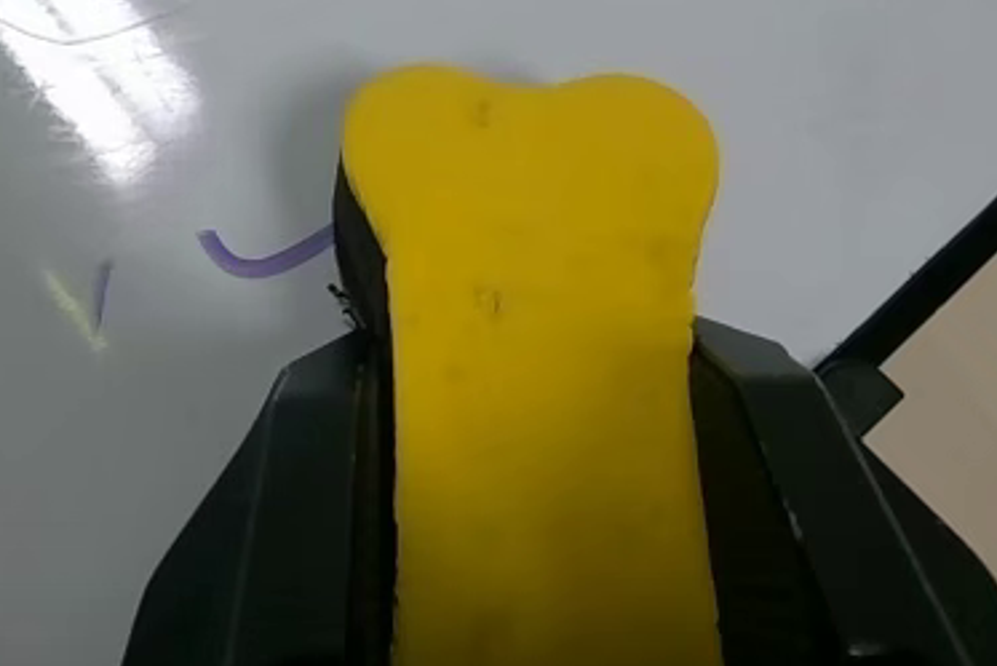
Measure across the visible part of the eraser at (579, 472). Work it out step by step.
Physical span ≈ 2.3 cm
Opposite edges: (393, 479), (695, 469)
Apparent span = sqrt((695 - 393)^2 + (479 - 469)^2) = 302 px
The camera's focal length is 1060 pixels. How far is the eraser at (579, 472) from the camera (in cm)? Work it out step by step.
Depth = focal length * physical span / apparent span = 1060 * 2.3 / 302 = 8.1 cm
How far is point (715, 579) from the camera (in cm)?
7.7
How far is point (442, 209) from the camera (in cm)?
8.8
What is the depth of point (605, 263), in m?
0.09
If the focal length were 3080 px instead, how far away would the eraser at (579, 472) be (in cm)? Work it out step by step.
Depth = focal length * physical span / apparent span = 3080 * 2.3 / 302 = 23.5 cm
